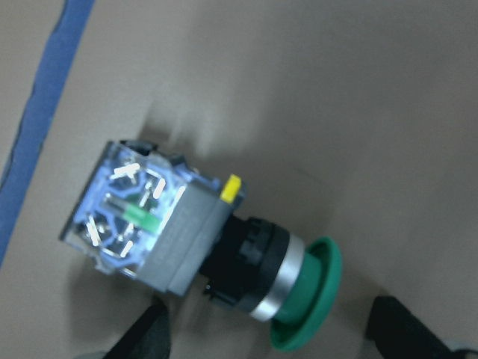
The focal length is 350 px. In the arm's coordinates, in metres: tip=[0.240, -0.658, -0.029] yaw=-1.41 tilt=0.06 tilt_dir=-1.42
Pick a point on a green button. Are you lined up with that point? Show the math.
Green button: pixel (224, 253)
Where the gripper would land: (267, 305)
Gap right in the picture ~ -0.018 m
Gap up in the picture ~ 0.042 m
Picture right, in the arm's axes = (cos(yaw), sin(yaw)) = (cos(-1.41), sin(-1.41)) = (0.160, -0.987)
Picture up, in the arm's axes = (-sin(yaw), cos(yaw)) = (0.987, 0.160)
Move = gap right * picture right + gap up * picture up = -0.018 * (0.160, -0.987) + 0.042 * (0.987, 0.160) = (0.039, 0.024) m
New position = tip + move = (0.240, -0.658) + (0.039, 0.024) = (0.279, -0.634) m
Distance to move = sqrt(0.039**2 + 0.024**2) = 0.046 m
Lined up (within 0.02 m)? 0.046 >= 0.02, so no
